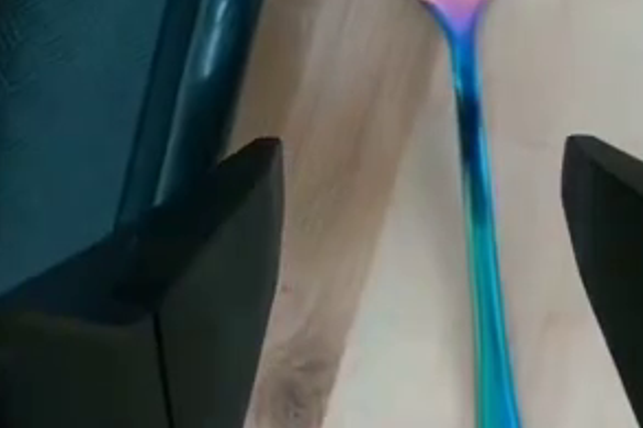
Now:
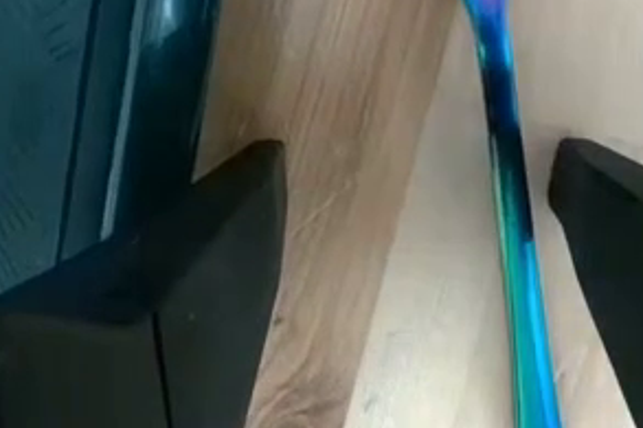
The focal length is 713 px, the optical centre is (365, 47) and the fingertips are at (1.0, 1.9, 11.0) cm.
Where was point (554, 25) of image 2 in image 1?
[516, 59]
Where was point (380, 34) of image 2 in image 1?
[380, 59]
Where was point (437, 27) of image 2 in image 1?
[425, 56]
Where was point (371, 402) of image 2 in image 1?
[357, 367]
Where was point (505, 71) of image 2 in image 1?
[475, 92]
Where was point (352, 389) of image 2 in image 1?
[340, 358]
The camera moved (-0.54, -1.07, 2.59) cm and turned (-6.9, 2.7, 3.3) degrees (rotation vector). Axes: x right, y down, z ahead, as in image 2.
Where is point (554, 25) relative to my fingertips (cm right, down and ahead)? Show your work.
Match in image 1: (516, 59)
Lens distortion: small
With the camera's turn undone = (516, 59) rotated by (6.9, -2.7, -3.3) degrees = (480, -35)
Shift in x = 480 - 554 = -74 px
Pixels from centre = 480 - 365 = 115 px
Depth = (focal length * move right - pixels from centre * move ahead) / shift = (713 * (-0.54) - 115 * 2.59) / (-74) = (-385.02 - 297.85) / (-74) = -682.87 / (-74) = 9.2 cm
Right of the camera = (x - centre x) * depth / focal length = (554 - 365) * 9.2 / 713 = 2.4 cm
Down from the camera = (y - centre y) * depth / focal length = (25 - 47) * 9.2 / 713 = -0.3 cm
Offset = (right, down, depth) - fingertips = (2.4, -0.3, 9.2) - (1.0, 1.9, 11.0) = (1.4, -2.2, -1.8) cm
Between the fingers? no
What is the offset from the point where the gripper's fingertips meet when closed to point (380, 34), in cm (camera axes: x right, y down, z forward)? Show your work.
Match in image 1: (380, 59)
Lens distortion: small
With the camera's turn undone = (380, 59) rotated by (6.9, -2.7, -3.3) degrees = (345, -27)
Shift in y = -27 - 34 = -61 px
Pixels from centre = -27 - 47 = -74 px
Depth = (focal length * move down - pixels from centre * move ahead) / shift = (713 * (-1.07) - (-74) * 2.59) / (-61) = (-762.91 - (-191.66)) / (-61) = -571.25 / (-61) = 9.4 cm
Right of the camera = (x - centre x) * depth / focal length = (380 - 365) * 9.4 / 713 = 0.2 cm
Down from the camera = (y - centre y) * depth / focal length = (34 - 47) * 9.4 / 713 = -0.2 cm
Offset = (right, down, depth) - fingertips = (0.2, -0.2, 9.4) - (1.0, 1.9, 11.0) = (-0.8, -2.1, -1.6) cm
Between the fingers? no
